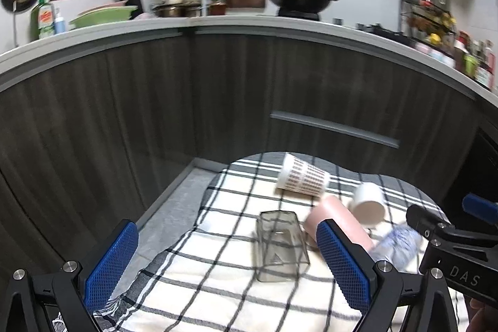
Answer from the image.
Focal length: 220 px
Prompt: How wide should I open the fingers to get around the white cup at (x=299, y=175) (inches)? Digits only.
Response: 2.2

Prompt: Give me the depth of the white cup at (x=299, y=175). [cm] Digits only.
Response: 37.5

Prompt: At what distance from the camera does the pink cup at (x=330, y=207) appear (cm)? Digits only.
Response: 28.4

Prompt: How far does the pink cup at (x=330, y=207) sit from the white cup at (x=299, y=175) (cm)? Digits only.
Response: 10.2

